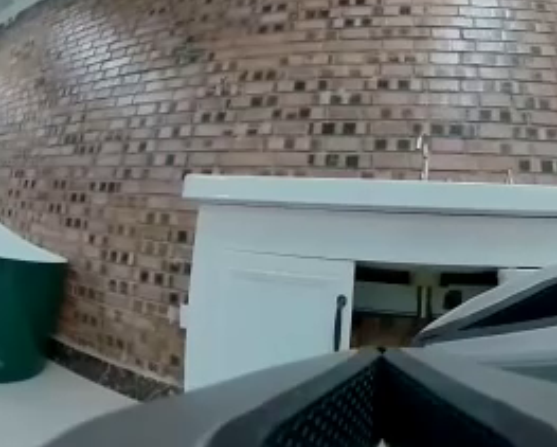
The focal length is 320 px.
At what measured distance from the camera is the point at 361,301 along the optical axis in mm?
962

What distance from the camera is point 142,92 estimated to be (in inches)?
59.66

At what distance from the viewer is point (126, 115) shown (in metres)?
1.532

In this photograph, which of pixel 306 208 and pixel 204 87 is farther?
pixel 204 87

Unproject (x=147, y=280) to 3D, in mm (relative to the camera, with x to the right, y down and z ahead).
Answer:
(-534, 230, 1334)

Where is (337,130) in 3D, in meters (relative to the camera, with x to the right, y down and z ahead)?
(0.204, -0.338, 1.115)

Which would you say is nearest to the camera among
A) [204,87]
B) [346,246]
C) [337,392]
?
[337,392]

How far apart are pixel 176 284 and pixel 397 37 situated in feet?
4.264

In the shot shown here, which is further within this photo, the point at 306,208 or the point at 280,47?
the point at 280,47

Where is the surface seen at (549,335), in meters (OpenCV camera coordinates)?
(0.078, 0.037, 0.071)

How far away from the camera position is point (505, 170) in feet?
2.871

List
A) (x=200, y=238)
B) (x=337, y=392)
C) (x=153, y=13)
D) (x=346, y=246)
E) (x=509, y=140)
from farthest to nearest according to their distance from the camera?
(x=153, y=13), (x=509, y=140), (x=200, y=238), (x=346, y=246), (x=337, y=392)

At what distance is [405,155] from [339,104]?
0.320 metres

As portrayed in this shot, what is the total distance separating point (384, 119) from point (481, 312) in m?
1.075

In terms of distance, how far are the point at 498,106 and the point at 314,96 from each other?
2.292 feet

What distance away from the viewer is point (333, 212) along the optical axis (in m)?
0.595

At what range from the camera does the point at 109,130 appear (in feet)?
5.124

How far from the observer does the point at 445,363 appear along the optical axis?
3.40 inches

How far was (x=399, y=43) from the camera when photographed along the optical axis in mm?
1078

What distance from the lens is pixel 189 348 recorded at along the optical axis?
679 millimetres

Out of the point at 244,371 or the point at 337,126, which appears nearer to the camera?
the point at 244,371

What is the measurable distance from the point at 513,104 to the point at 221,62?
1.233 metres

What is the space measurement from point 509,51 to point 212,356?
4.562 ft
